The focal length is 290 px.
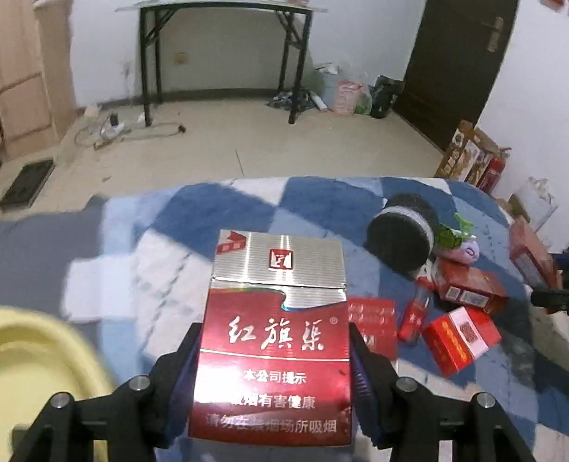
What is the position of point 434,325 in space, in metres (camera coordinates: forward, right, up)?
(0.220, 0.136, -0.081)

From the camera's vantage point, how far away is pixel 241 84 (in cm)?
167.0

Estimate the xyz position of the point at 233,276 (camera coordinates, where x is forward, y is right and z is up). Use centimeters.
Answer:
(11.1, -2.0, -1.8)

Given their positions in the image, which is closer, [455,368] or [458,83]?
[455,368]

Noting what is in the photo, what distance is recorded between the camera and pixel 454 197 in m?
0.388

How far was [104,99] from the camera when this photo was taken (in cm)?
140.2

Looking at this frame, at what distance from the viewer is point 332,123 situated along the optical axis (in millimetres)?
1605

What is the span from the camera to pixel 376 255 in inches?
11.23

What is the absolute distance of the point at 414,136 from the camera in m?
1.763

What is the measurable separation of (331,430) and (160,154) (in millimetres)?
1265

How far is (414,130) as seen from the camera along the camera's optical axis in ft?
6.105

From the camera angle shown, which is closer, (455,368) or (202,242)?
(455,368)

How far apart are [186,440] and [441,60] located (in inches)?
86.35

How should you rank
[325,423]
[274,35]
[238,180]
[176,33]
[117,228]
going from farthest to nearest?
[274,35] > [176,33] > [238,180] > [117,228] > [325,423]

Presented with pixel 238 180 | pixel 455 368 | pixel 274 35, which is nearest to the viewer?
pixel 455 368

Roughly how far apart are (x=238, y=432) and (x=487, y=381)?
28.0 cm

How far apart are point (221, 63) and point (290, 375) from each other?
1852mm

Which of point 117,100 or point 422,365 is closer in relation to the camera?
point 422,365

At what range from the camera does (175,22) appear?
1.229 metres

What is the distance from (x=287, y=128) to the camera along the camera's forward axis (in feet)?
4.765

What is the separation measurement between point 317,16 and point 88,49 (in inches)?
55.08

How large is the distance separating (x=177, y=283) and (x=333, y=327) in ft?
0.560

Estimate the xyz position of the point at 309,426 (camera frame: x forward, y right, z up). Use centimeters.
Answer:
(7.7, 0.9, -6.4)
